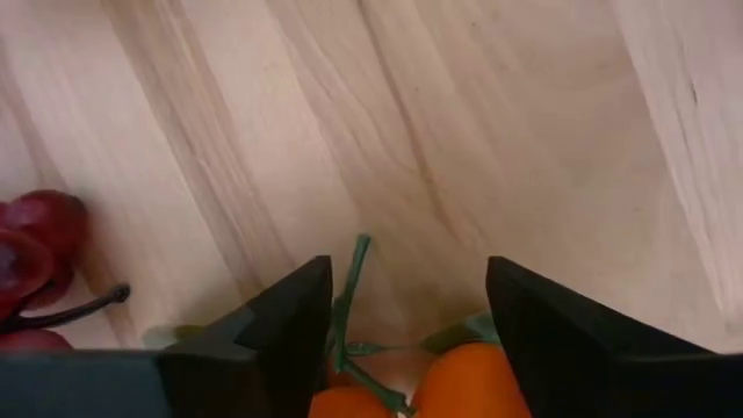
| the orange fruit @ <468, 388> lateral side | Right. |
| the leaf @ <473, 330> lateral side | Right. |
